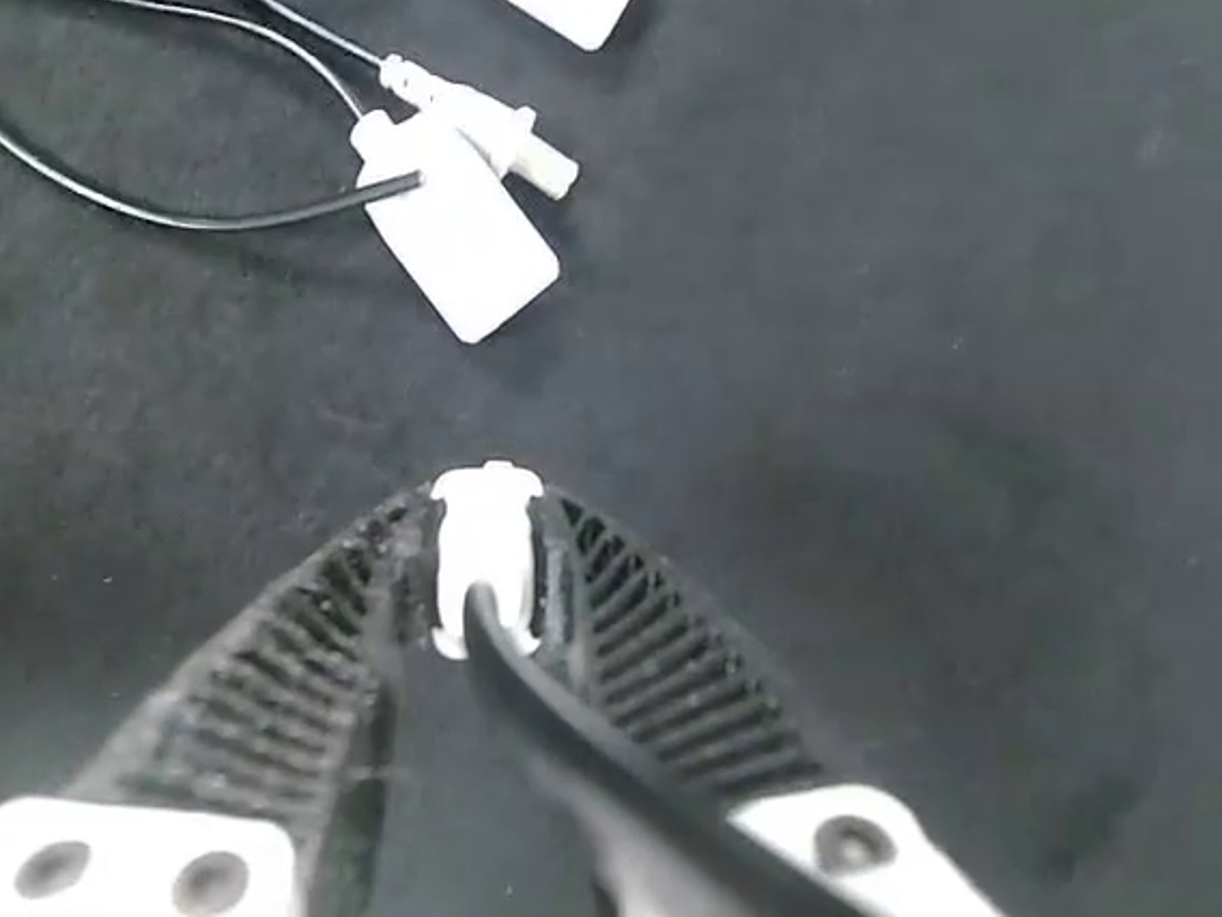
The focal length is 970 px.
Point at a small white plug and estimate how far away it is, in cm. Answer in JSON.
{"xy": [495, 509], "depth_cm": 12.6}
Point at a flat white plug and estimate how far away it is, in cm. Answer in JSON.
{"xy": [459, 240], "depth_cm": 22.3}
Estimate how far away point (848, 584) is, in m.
0.266
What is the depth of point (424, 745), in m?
0.240
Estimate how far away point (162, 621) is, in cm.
22.7
